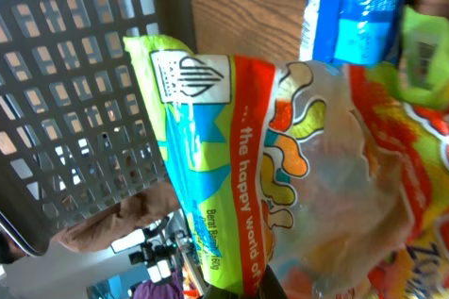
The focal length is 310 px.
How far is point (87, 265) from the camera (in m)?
4.11
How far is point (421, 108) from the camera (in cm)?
11.6
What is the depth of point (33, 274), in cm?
384.0
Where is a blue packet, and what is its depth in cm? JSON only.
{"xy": [352, 31], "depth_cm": 13.0}
